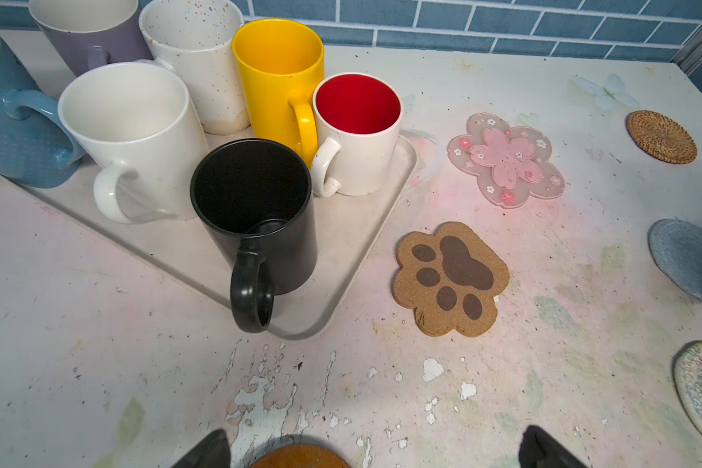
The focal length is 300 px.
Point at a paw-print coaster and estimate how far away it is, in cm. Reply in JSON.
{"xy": [453, 274], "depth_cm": 30.9}
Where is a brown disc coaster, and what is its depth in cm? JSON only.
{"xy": [659, 135], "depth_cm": 46.4}
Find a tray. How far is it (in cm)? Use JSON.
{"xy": [174, 245], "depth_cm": 28.2}
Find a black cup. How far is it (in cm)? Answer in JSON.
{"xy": [250, 183], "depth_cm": 25.2}
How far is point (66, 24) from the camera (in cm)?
29.2
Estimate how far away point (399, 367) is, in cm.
26.5
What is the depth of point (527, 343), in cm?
29.1
